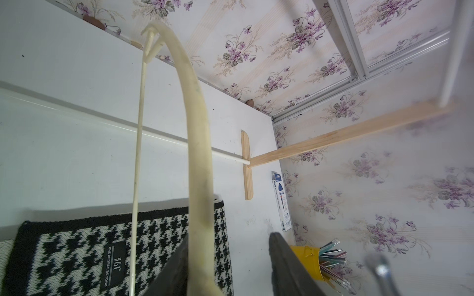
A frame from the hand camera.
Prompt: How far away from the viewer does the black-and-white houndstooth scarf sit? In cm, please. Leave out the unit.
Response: 21.6

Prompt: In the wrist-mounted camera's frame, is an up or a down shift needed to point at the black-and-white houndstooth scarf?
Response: down

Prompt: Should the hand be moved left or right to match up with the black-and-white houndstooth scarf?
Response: left

